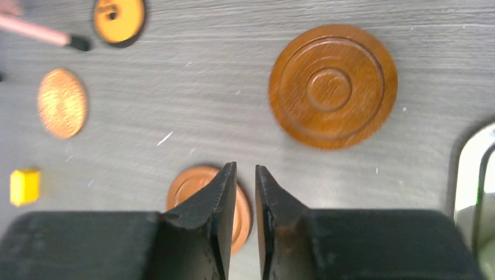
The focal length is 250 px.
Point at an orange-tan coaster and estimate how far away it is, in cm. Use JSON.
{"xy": [62, 103], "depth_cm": 36.8}
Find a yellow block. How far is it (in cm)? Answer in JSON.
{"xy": [24, 178], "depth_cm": 40.2}
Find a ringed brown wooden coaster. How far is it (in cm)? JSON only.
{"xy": [332, 90], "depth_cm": 22.8}
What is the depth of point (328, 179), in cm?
24.3
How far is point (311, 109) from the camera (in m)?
0.235
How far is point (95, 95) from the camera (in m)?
0.348
